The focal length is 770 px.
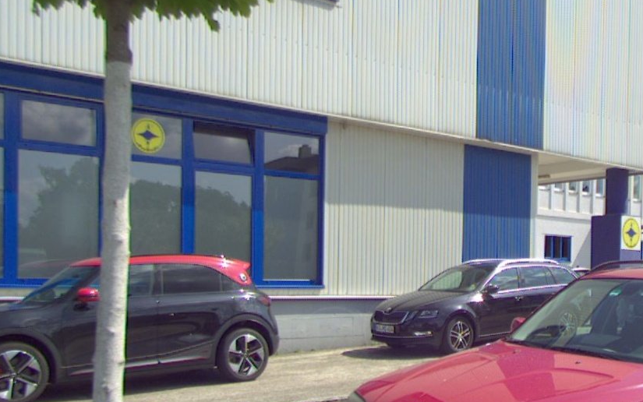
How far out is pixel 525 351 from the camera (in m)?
4.16

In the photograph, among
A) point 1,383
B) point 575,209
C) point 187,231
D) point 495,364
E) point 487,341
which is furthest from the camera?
point 575,209

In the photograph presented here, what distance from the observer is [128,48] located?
3.12 meters

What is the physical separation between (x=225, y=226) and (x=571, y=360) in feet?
30.8

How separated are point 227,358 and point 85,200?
11.1 ft

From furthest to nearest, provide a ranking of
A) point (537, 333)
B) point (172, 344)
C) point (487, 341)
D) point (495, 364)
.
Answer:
point (172, 344)
point (537, 333)
point (487, 341)
point (495, 364)

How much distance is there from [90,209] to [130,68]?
29.8 feet

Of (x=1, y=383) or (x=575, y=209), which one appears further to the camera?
(x=575, y=209)

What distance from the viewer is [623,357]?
3866mm

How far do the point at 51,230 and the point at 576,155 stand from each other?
1095 centimetres

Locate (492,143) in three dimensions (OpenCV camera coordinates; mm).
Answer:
(3563, -1160, 16012)

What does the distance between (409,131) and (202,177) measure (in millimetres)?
4278

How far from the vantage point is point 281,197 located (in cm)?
1340

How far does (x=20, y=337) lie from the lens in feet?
29.9

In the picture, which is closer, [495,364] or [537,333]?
[495,364]

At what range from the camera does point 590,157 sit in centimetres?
1720

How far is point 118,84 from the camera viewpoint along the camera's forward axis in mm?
3091

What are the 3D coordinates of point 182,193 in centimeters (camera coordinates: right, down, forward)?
(-209, -8, 1240)

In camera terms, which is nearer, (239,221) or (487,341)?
(487,341)

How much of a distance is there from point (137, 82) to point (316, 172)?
10.6m

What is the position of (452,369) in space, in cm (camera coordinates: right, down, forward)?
(70, 87, 403)

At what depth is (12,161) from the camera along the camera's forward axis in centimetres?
1124

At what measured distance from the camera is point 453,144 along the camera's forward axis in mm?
15432
